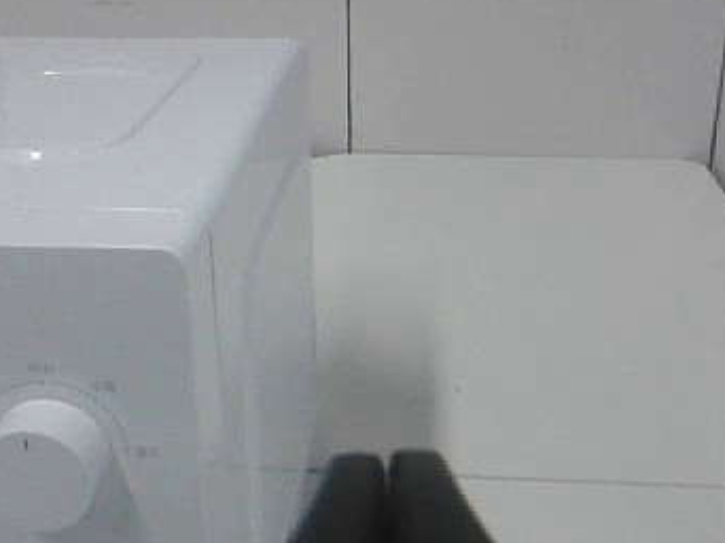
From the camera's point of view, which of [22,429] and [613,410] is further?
[613,410]

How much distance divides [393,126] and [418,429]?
0.44 m

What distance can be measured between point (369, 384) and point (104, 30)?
482 mm

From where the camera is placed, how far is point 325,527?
9.9 centimetres

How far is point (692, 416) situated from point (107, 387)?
453mm

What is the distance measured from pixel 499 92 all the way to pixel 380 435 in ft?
1.53

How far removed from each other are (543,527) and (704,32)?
0.57 m

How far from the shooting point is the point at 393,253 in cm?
85.9

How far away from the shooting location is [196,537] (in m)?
0.33

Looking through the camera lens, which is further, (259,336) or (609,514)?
(609,514)

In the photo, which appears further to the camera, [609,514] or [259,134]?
[609,514]

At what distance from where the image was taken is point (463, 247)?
873 mm

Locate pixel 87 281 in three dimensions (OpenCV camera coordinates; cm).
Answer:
(-7.6, 0.3, 29.6)

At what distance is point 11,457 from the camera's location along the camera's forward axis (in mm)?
301

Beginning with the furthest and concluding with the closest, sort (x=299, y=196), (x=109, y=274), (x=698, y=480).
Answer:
1. (x=698, y=480)
2. (x=299, y=196)
3. (x=109, y=274)

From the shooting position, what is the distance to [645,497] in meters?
0.59

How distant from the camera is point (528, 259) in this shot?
855 mm

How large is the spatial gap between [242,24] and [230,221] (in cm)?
66.1

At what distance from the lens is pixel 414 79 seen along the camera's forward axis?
992 mm

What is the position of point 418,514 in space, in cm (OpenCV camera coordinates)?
(0.5, 2.3, 10.1)

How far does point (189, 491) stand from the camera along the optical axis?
0.32 metres

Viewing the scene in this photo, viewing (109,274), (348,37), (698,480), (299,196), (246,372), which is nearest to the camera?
(109,274)

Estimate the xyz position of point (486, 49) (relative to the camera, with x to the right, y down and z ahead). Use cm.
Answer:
(11.5, -20.5, 97.8)
